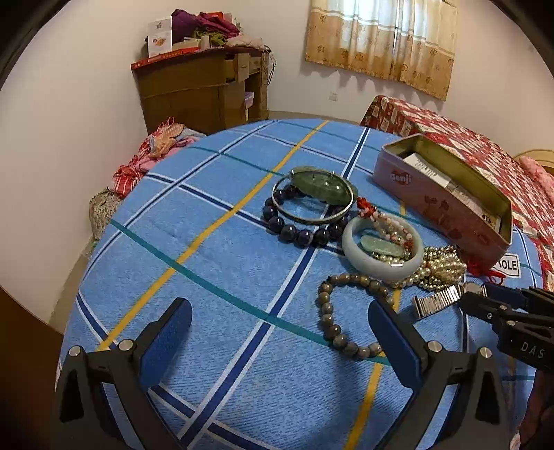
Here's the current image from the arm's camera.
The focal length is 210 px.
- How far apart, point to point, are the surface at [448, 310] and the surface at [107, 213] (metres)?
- 1.158m.
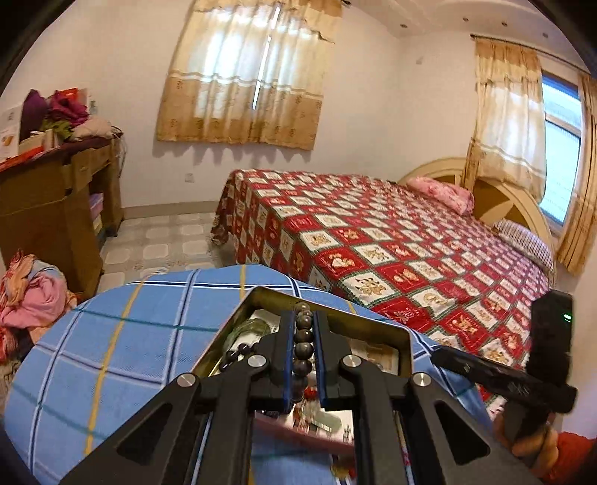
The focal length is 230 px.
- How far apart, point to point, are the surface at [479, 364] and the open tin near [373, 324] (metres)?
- 0.136m.
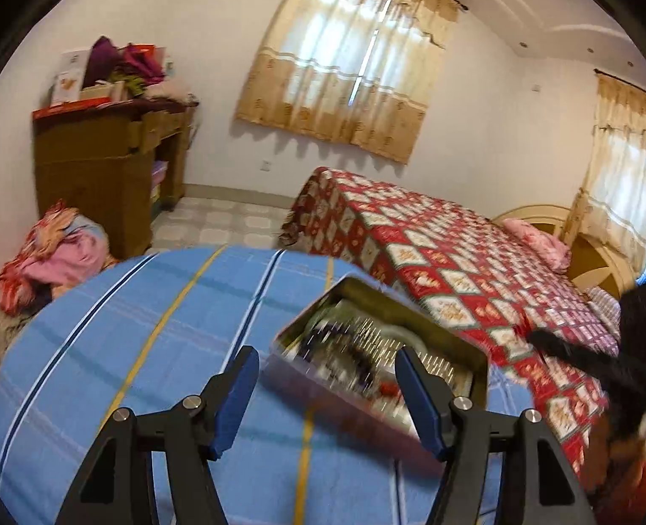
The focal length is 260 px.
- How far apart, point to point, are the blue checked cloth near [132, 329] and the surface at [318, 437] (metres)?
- 0.199m.
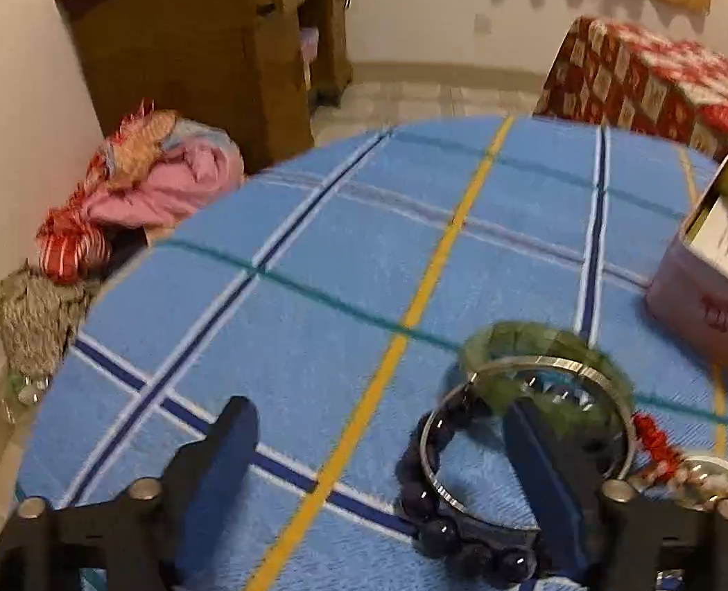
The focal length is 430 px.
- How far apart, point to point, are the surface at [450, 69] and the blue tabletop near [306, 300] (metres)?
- 2.093m.
